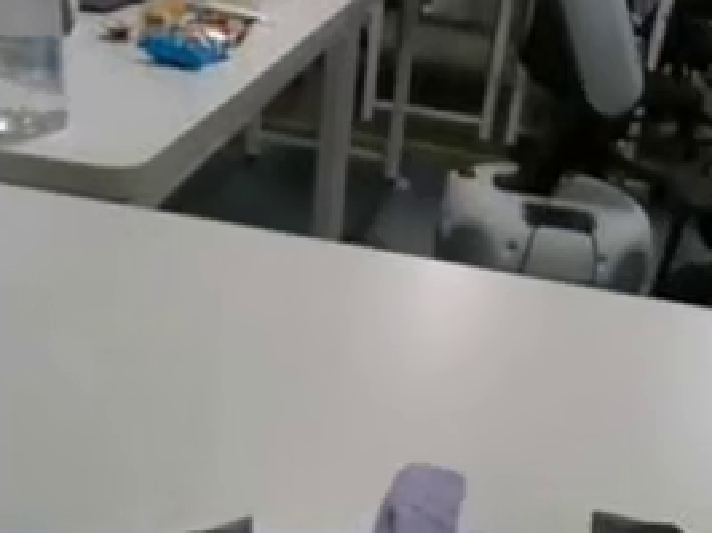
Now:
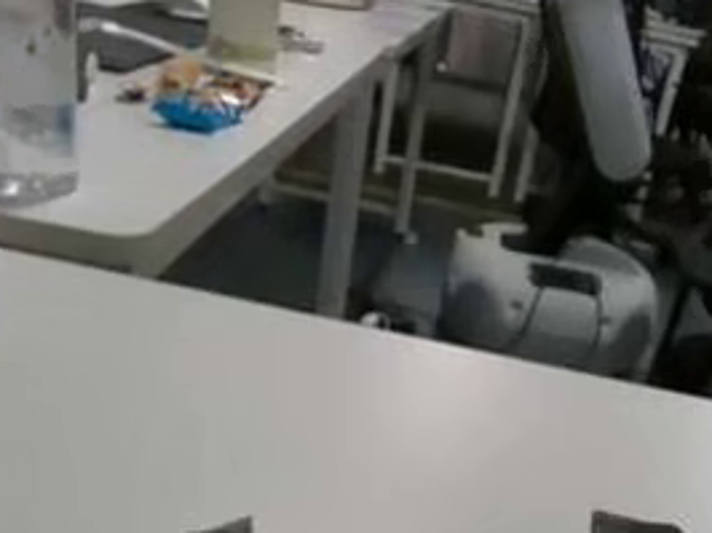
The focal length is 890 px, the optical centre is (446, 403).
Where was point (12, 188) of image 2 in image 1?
[1, 125]
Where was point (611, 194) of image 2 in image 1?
[604, 131]
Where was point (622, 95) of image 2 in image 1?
[612, 26]
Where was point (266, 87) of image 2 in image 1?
[250, 22]
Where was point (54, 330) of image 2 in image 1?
[54, 257]
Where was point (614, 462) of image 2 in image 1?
[612, 367]
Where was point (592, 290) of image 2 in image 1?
[588, 228]
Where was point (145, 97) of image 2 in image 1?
[130, 36]
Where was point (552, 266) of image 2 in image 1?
[546, 205]
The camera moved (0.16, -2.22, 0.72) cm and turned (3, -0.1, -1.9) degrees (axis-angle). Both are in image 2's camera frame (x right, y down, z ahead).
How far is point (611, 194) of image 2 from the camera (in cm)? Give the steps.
In image 1: (604, 131)
Lens distortion: small
Corrected for the turn = (604, 131) rotated by (-3, 0.1, 1.9) degrees = (611, 186)
Parallax in y = 186 - 194 = -8 px, too small to triangulate
Depth ≈ 224.3 cm
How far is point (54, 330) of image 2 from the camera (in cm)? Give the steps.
In image 1: (54, 257)
Lens distortion: small
Corrected for the turn = (54, 257) rotated by (-3, 0.1, 1.9) degrees = (63, 292)
Parallax in y = 292 - 330 = -38 px
Pixels from centre = 292 - 403 = -111 px
Depth = (focal length * move down - pixels from centre * move ahead) / parallax = (890 * (-2.22) - (-111) * 0.72) / (-38) = (-1975.8 - (-79.92)) / (-38) = -1895.88 / (-38) = 49.9 cm
